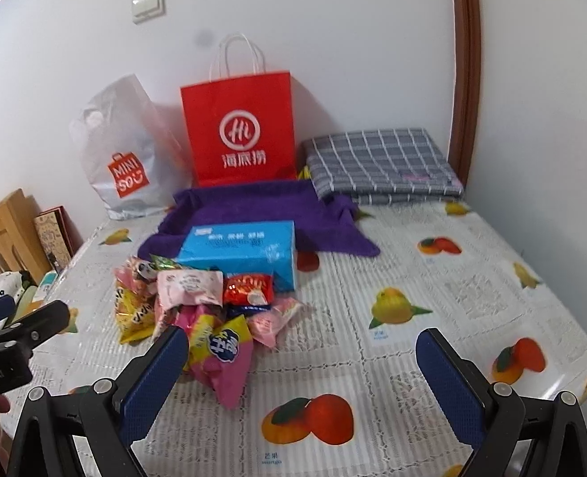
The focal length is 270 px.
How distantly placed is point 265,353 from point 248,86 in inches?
18.75

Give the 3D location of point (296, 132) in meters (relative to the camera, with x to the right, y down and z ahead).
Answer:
(0.006, -0.264, 0.653)

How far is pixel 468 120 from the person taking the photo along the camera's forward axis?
0.583 metres

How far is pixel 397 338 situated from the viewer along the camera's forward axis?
0.274 metres

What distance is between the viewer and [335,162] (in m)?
0.585

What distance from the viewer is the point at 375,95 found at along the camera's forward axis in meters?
0.603

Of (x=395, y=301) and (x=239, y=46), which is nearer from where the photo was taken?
(x=395, y=301)

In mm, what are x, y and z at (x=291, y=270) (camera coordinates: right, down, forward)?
(-2, 39, 336)

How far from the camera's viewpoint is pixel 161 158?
20.76 inches

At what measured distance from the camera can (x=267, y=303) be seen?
11.95 inches

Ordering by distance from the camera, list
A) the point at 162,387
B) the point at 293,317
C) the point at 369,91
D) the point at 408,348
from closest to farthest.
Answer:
the point at 162,387
the point at 408,348
the point at 293,317
the point at 369,91

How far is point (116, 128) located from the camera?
44.4 centimetres

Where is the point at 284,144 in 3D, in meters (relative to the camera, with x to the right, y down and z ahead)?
(-0.019, -0.198, 0.554)

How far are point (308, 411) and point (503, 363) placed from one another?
0.221 m

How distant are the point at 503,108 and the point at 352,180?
0.437 m

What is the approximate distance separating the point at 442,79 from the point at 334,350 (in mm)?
717

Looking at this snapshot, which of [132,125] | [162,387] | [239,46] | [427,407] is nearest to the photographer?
[162,387]

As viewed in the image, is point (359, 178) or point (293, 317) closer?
point (293, 317)

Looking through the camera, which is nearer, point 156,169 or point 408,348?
point 408,348

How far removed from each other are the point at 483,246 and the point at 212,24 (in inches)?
28.70

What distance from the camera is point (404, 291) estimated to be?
0.335m

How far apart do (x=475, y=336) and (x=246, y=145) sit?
20.81 inches

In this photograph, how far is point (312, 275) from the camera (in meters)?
0.377
